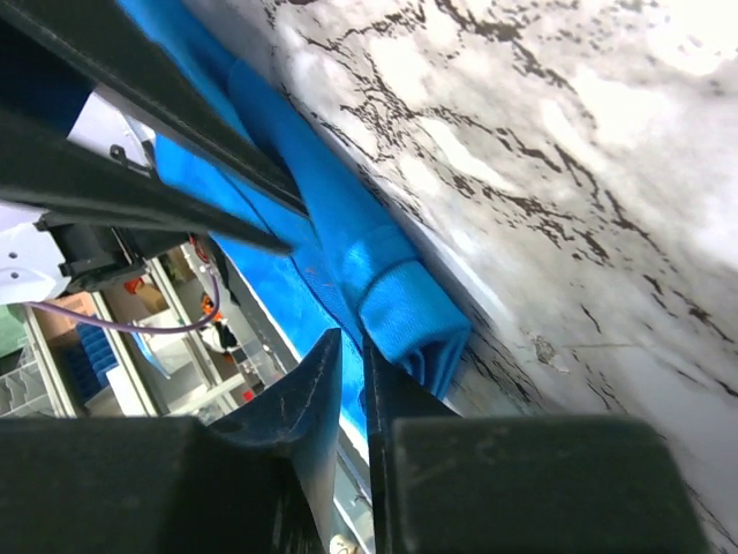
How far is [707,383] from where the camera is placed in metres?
0.057

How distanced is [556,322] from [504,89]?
0.126 feet

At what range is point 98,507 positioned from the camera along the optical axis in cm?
3.0

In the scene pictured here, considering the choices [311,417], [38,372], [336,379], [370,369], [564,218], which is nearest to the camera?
[564,218]

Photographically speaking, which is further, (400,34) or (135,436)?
(400,34)

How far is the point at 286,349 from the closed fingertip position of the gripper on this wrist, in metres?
0.256

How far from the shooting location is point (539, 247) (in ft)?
0.232

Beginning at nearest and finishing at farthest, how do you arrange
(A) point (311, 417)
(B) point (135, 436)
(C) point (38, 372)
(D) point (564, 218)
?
(B) point (135, 436) → (D) point (564, 218) → (A) point (311, 417) → (C) point (38, 372)

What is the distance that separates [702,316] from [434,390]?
67 millimetres

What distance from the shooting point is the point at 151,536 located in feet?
0.107

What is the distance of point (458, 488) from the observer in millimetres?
31

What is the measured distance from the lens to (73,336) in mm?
2280

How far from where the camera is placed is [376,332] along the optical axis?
0.102 m

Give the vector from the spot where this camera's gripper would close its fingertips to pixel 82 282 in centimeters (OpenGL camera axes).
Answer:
(-28.2, 1.7, -29.7)

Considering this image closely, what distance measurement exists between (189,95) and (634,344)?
0.100 metres

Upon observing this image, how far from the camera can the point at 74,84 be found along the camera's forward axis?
0.129 metres

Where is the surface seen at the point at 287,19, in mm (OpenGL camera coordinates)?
(-19, 59, -102)

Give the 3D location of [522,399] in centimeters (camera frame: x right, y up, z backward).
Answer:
(3.3, -2.6, -9.8)

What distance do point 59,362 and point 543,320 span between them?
2.672 meters

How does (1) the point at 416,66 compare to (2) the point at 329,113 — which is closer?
(1) the point at 416,66

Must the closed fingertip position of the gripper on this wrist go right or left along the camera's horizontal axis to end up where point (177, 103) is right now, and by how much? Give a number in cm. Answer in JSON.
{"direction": "left", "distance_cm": 3.8}

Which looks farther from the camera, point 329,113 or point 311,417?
point 329,113

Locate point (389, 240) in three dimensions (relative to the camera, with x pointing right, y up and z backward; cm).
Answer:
(0.4, 0.9, -10.4)

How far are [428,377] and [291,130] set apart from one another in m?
0.072

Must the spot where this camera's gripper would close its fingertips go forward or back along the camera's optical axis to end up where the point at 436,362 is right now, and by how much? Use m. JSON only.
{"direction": "back", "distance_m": 0.044}

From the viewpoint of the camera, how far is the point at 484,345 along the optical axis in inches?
3.95
